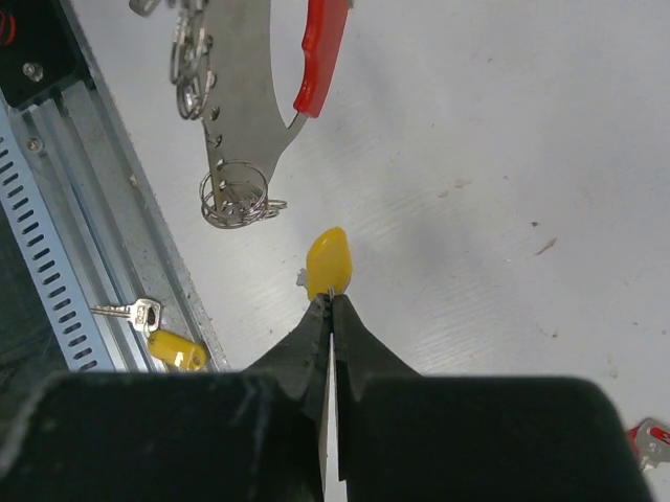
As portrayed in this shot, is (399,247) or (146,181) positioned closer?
(399,247)

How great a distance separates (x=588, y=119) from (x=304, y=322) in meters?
0.243

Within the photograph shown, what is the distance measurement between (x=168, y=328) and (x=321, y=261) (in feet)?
0.629

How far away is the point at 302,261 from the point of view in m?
0.285

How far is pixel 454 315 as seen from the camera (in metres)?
0.269

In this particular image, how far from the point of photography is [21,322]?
0.326 meters

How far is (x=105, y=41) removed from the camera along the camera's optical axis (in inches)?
12.14

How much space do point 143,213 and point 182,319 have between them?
86mm

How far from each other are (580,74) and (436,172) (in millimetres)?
107

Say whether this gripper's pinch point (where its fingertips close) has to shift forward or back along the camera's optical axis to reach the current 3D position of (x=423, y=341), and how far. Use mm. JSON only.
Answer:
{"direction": "forward", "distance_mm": 123}

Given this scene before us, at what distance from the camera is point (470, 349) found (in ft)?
0.878

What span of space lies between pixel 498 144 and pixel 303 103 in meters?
0.150

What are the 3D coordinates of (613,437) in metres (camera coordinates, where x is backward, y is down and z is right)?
(-0.031, 0.014, 0.021)

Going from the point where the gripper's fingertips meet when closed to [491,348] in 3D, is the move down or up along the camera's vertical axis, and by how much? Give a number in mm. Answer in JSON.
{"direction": "down", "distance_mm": 44}

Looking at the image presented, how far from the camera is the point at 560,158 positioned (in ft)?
0.843

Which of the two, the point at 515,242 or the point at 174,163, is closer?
the point at 515,242

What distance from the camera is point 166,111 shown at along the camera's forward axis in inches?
11.84

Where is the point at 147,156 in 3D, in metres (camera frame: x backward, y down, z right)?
(-0.304, -0.073, -0.142)

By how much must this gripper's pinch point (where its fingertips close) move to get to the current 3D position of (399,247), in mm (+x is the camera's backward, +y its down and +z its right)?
(-125, -22, 44)

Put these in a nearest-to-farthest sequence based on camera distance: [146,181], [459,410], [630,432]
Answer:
1. [459,410]
2. [630,432]
3. [146,181]

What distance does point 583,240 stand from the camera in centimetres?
25.5

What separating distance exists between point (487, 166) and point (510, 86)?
5.4 cm

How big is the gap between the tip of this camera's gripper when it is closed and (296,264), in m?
0.140

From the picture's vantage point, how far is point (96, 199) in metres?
0.315

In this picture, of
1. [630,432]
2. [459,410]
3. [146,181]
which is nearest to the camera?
[459,410]

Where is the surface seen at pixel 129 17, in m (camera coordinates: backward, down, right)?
(-0.305, -0.179, -0.157)

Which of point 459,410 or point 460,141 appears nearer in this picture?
point 459,410
